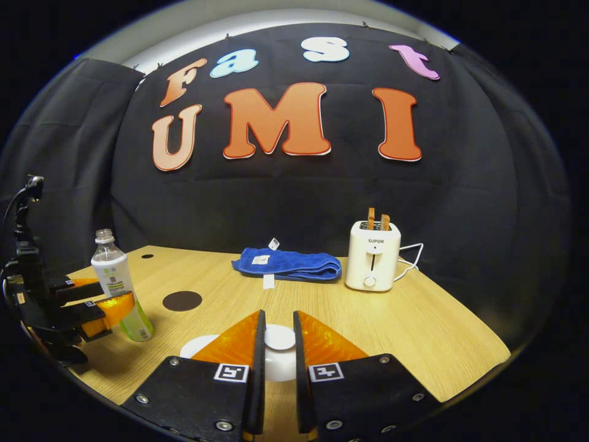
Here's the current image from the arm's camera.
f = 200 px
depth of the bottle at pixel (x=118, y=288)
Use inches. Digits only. 6.2
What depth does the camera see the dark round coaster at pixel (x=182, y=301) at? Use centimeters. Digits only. 34.6
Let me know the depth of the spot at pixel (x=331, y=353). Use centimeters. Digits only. 8.3
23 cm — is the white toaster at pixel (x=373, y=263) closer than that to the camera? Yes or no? no
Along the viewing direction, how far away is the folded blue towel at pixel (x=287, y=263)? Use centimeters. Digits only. 54.1
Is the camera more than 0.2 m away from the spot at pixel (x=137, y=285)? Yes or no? yes
